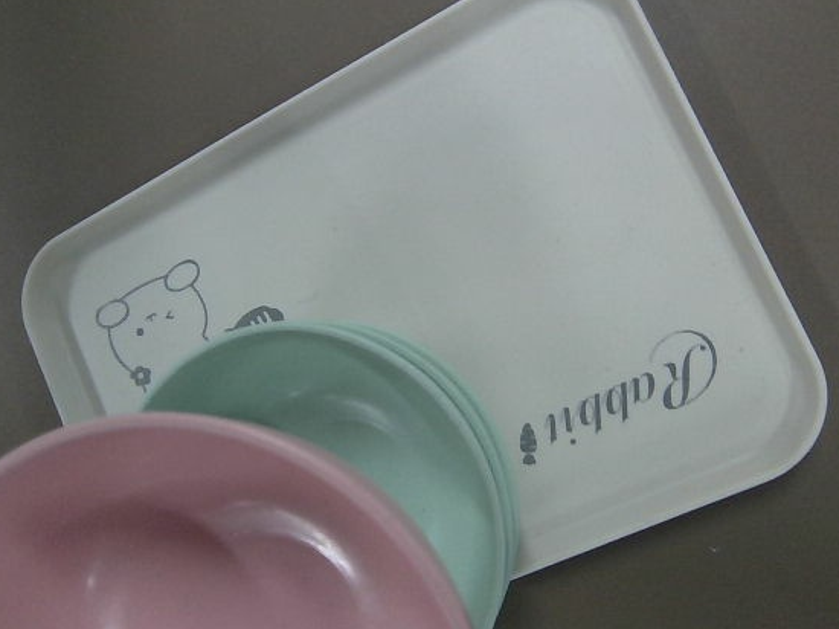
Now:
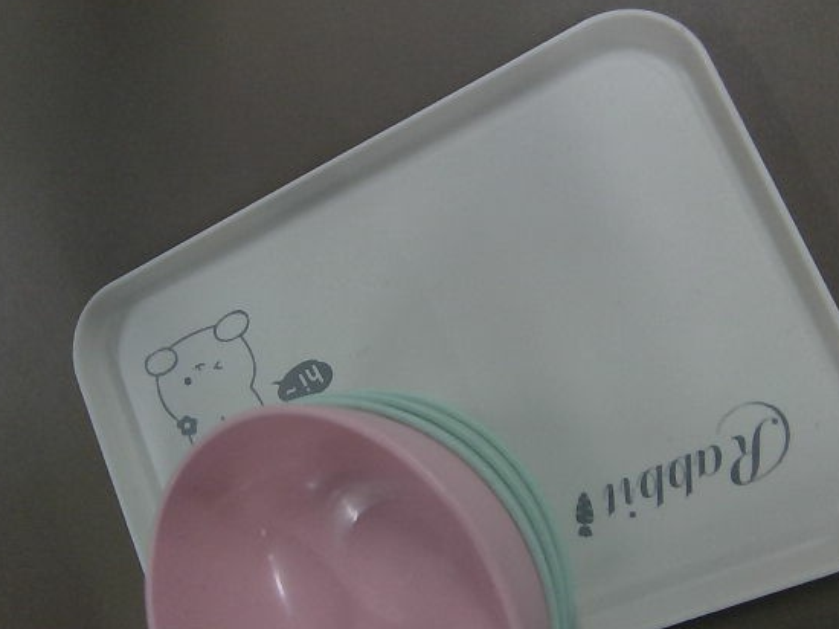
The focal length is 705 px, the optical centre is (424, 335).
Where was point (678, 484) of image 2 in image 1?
[614, 411]
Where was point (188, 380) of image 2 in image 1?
[140, 331]
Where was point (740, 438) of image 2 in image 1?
[671, 365]
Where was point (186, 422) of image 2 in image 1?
[140, 372]
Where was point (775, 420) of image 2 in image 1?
[703, 347]
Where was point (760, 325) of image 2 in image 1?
[688, 258]
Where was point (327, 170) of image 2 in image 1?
[272, 117]
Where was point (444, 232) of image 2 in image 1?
[389, 177]
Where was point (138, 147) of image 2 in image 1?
[81, 99]
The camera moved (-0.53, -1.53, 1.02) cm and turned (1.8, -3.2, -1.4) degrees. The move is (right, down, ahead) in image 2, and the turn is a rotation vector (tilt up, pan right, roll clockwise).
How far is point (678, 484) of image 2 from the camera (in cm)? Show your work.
Match in image 1: (614, 411)
Lens distortion: small
With the camera's turn undone = (614, 411) rotated by (-1.8, 3.2, 1.4) degrees = (656, 440)
Disparity in y = 440 − 484 = -44 px
Pixels from centre = 440 − 335 = 105 px
Depth = (focal length × move down − pixels from centre × move ahead) / disparity = (705 × (-1.53) − 105 × 1.02) / (-44) = (-1078.65 − 107.1) / (-44) = -1185.75 / (-44) = 26.9 cm
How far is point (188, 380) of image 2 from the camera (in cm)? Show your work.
Match in image 1: (140, 331)
Lens distortion: small
With the camera's turn undone = (140, 331) rotated by (-1.8, 3.2, 1.4) degrees = (185, 347)
Disparity in y = 347 − 380 = -33 px
Pixels from centre = 347 − 335 = 12 px
Depth = (focal length × move down − pixels from centre × move ahead) / disparity = (705 × (-1.53) − 12 × 1.02) / (-33) = (-1078.65 − 12.24) / (-33) = -1090.89 / (-33) = 33.1 cm
